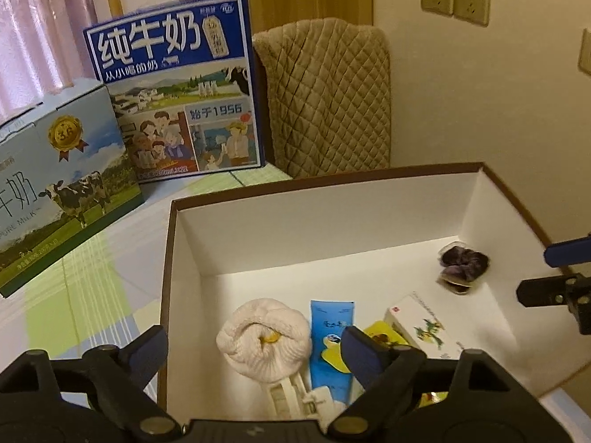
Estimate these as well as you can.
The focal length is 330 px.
What distance separates the white woven cloth @ column 264, row 339 from the camera? In inches, please. Roughly is fine. -> 10 inches or so.
How wide does the white woven cloth @ column 264, row 339 measure? In inches, please. Roughly is fine. -> About 3 inches, judging by the image.
